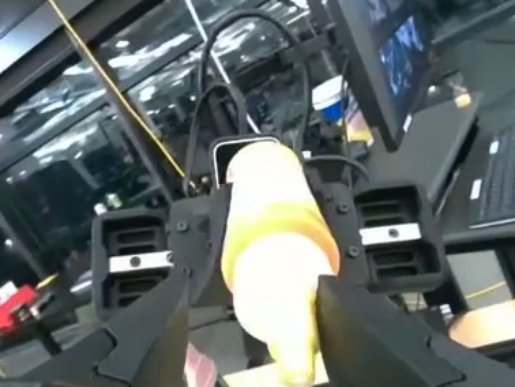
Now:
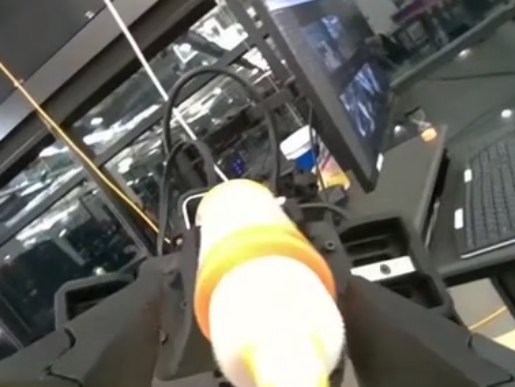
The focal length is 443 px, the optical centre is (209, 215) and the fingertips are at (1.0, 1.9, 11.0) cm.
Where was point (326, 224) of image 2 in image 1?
[343, 185]
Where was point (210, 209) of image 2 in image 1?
[241, 169]
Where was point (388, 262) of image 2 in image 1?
[398, 226]
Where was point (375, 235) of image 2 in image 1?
[389, 199]
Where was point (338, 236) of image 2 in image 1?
[353, 199]
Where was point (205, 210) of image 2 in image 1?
[236, 167]
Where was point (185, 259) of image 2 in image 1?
[215, 210]
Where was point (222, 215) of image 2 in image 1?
[253, 179]
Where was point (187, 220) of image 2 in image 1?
[216, 168]
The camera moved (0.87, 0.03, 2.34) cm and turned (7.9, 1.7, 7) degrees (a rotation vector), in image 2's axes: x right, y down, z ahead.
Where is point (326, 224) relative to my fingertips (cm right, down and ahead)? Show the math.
In image 1: (343, 185)
Lens distortion: small
Corrected for the turn = (343, 185) rotated by (-7.9, -1.7, -7) degrees = (328, 231)
Shift in y = 231 - 224 = 7 px, too small to triangulate
Depth ≈ 22.3 cm
Right of the camera = (x - centre x) × depth / focal length = (326 - 209) × 22.3 / 443 = 5.9 cm
Down from the camera = (y - centre y) × depth / focal length = (224 - 215) × 22.3 / 443 = 0.5 cm
From the fingertips = (right, down, depth) - fingertips = (5.9, 0.5, 22.3) - (1.0, 1.9, 11.0) = (4.9, -1.4, 11.3) cm
Between the fingers? no
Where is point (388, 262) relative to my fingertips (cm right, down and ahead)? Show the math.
In image 1: (398, 226)
Lens distortion: small
Corrected for the turn = (398, 226) rotated by (-7.9, -1.7, -7) degrees = (388, 265)
Shift in y = 265 - 262 = 3 px, too small to triangulate
Depth ≈ 21.9 cm
Right of the camera = (x - centre x) × depth / focal length = (388 - 209) × 21.9 / 443 = 8.8 cm
Down from the camera = (y - centre y) × depth / focal length = (262 - 215) × 21.9 / 443 = 2.3 cm
From the fingertips = (right, down, depth) - fingertips = (8.8, 2.3, 21.9) - (1.0, 1.9, 11.0) = (7.8, 0.4, 10.9) cm
Between the fingers? no
